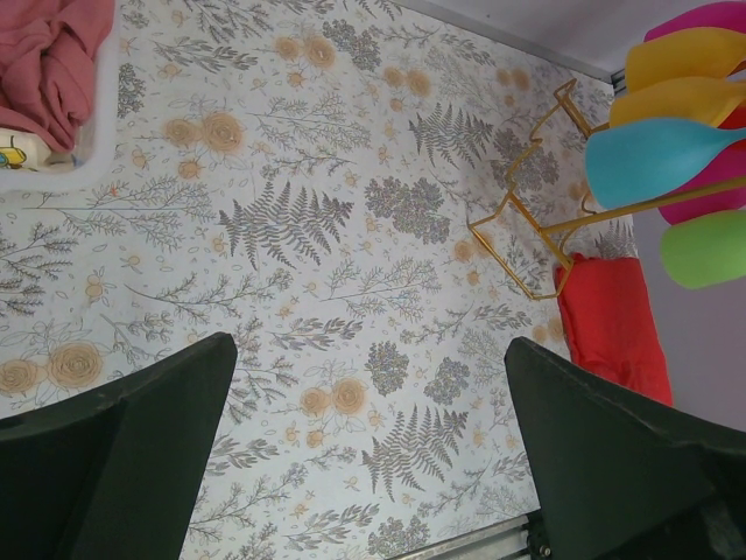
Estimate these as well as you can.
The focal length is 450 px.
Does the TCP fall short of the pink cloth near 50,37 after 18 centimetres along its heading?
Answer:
yep
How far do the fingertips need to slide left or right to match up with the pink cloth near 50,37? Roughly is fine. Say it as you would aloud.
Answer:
left: twenty-two centimetres
